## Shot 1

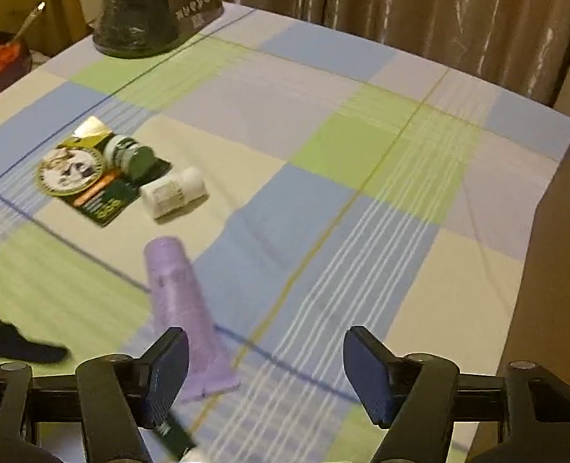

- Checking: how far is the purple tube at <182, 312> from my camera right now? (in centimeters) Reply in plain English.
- About 27.9 cm.
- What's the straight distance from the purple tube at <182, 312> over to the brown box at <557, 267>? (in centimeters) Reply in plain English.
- Around 22.8 cm.
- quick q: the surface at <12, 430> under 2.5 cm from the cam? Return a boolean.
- false
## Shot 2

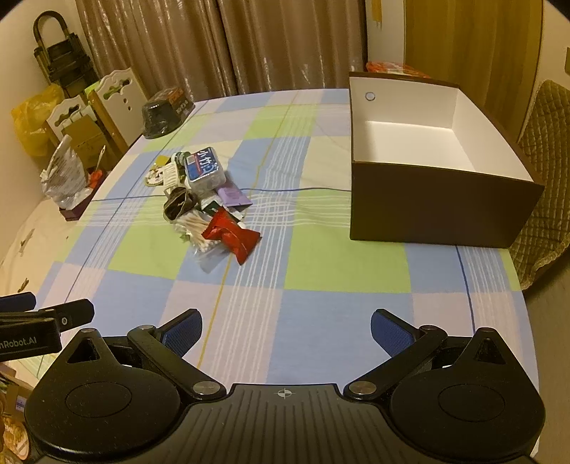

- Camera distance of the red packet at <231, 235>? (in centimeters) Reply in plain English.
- It's 31.6 cm away.
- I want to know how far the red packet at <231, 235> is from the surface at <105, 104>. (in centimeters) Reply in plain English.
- 114.6 cm or so.
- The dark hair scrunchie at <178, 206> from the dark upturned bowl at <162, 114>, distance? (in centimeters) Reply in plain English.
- They're about 39.5 cm apart.
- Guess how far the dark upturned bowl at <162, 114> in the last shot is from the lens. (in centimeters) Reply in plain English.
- That's 58.4 cm.
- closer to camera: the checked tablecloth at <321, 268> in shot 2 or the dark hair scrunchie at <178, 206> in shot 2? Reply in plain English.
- The checked tablecloth is nearer the lens.
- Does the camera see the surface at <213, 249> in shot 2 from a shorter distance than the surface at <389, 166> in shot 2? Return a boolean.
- false
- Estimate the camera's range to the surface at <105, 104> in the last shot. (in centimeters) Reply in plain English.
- About 89.3 cm from the camera.
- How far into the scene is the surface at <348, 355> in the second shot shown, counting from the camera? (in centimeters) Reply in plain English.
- About 23.9 cm from the camera.
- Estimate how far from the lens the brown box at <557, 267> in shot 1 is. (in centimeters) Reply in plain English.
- Its depth is about 24.4 cm.
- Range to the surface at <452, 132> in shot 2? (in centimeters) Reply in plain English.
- Around 45.2 cm.
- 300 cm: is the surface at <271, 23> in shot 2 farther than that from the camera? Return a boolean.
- false
